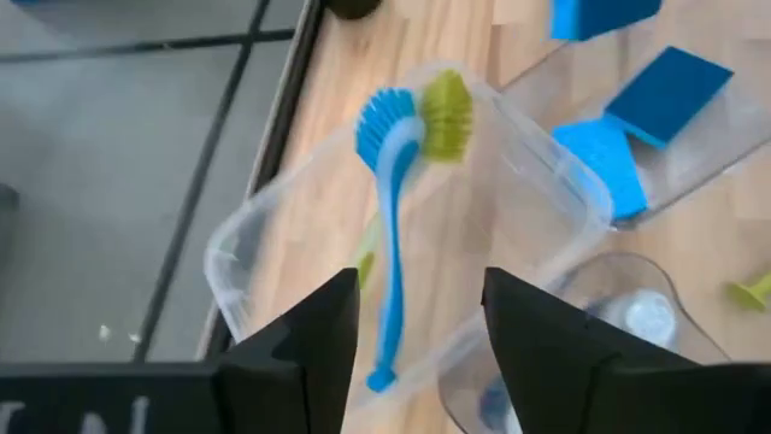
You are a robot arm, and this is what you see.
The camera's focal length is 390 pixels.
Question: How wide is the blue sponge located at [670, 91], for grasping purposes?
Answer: 6 cm.

